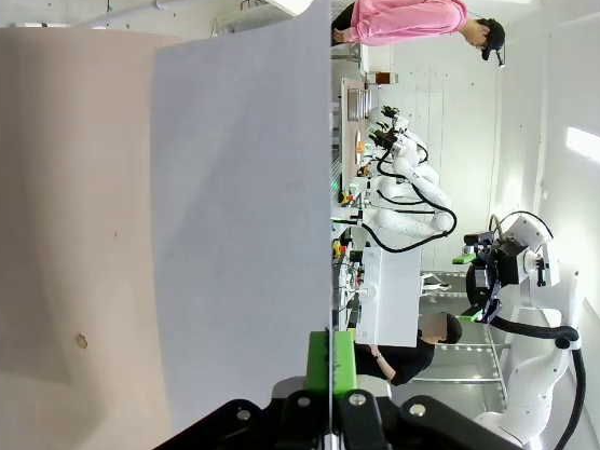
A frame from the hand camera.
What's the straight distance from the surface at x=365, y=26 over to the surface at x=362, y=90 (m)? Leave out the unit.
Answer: 0.41
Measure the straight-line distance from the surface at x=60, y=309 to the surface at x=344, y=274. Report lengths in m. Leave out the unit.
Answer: 2.17
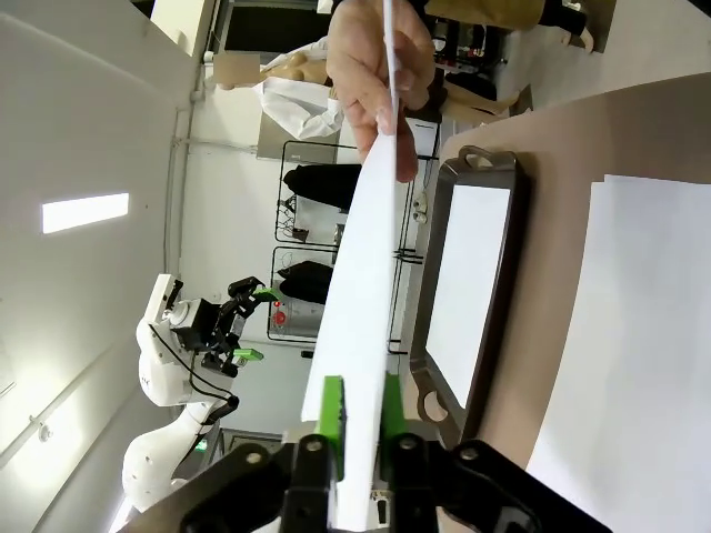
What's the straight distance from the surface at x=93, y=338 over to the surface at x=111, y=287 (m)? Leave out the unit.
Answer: 0.48
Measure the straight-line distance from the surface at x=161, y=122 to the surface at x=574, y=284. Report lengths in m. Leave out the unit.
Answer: 4.02
